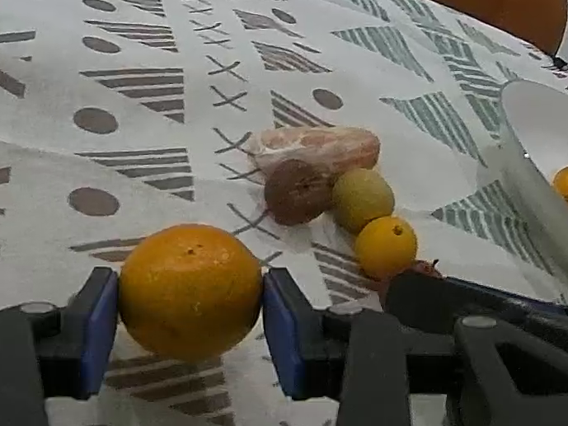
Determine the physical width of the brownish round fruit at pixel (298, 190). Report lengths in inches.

~1.0 inches

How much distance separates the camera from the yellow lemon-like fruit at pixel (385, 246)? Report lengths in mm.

~219 millimetres

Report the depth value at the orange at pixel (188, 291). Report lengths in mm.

~138 millimetres

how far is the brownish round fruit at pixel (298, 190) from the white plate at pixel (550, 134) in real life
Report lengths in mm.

~245 millimetres

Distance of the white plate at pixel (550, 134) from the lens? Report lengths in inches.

~14.4 inches

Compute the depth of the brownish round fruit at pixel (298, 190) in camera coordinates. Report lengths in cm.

~23.1 centimetres

